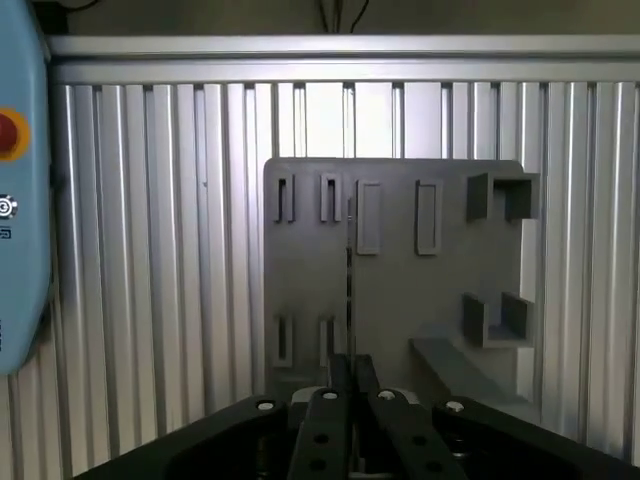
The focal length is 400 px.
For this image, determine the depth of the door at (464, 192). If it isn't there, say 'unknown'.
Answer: unknown
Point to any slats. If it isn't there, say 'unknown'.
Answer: (150, 251)
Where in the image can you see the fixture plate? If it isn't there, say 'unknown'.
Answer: (400, 291)
